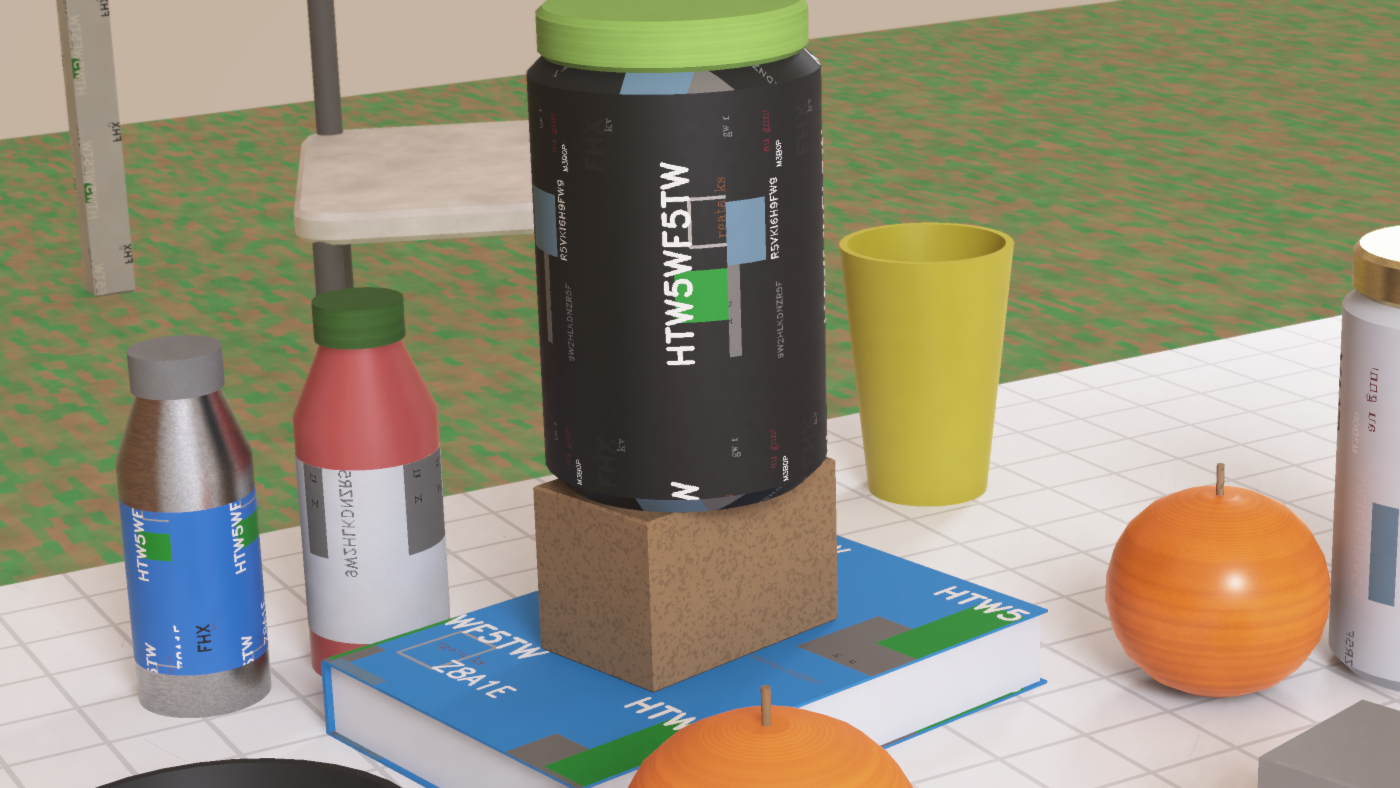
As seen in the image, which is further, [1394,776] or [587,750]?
[587,750]

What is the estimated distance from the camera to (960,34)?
6.15 metres

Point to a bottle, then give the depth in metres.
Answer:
(190, 535), 0.849 metres

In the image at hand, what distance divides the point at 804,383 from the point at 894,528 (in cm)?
22.7

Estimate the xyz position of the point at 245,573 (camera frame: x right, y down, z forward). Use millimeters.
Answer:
(-147, 58, 864)

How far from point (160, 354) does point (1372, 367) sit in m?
0.38

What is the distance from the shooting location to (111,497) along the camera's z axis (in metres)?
3.15

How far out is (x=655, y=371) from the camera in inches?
30.83

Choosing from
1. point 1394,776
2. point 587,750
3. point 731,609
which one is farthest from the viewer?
point 731,609

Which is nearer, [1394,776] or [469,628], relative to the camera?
[1394,776]

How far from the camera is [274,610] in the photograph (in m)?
0.96

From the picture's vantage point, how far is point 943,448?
1.03m

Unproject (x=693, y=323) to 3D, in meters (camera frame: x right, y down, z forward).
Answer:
(-0.002, -0.021, 0.778)

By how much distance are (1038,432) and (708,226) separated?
39.1cm

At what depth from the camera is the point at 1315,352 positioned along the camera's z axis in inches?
48.49

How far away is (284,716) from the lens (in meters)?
0.87

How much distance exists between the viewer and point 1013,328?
3735mm

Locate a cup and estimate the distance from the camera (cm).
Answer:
[927, 355], 101.9 cm

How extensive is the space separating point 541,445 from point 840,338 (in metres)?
0.59
